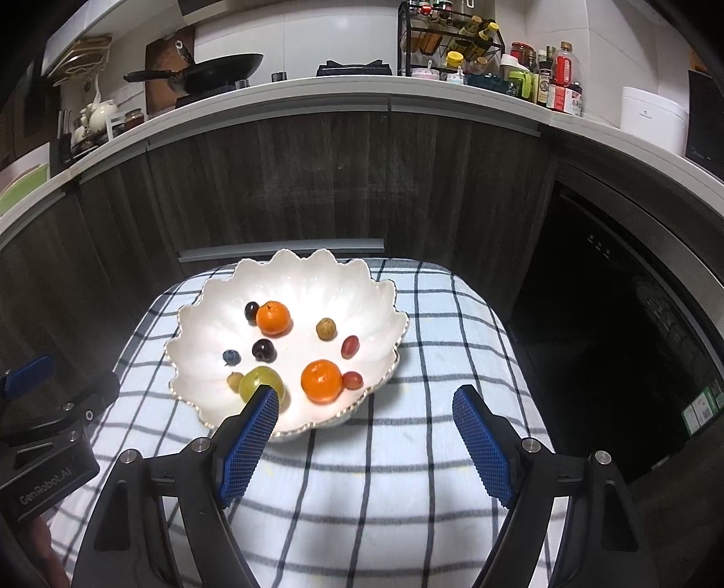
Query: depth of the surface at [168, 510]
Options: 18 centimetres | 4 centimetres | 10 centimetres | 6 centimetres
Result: 18 centimetres
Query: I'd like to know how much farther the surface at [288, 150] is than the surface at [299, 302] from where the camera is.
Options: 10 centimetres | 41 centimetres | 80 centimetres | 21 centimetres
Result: 10 centimetres
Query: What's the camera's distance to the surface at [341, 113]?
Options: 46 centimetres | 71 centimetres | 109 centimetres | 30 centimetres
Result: 46 centimetres
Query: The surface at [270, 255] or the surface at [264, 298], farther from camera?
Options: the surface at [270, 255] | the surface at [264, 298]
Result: the surface at [270, 255]
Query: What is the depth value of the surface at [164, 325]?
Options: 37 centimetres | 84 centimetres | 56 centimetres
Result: 37 centimetres
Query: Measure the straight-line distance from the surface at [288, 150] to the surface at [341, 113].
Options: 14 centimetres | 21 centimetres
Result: 14 centimetres
